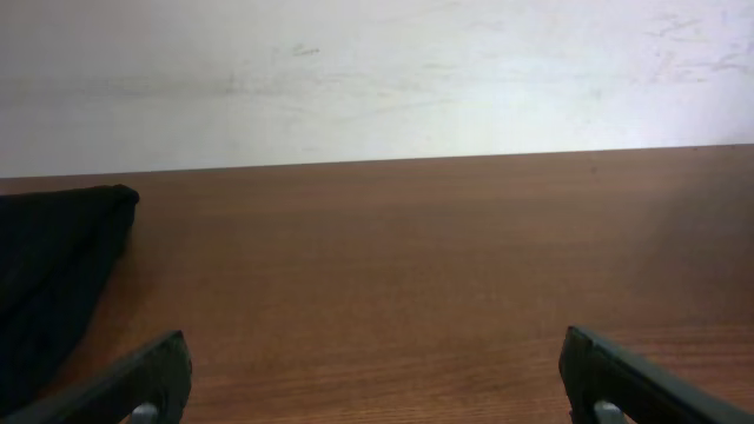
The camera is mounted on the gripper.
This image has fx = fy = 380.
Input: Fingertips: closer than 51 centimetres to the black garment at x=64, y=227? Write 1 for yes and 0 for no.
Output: 1
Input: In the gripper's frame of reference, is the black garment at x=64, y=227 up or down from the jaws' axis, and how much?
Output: down: 8.3 centimetres
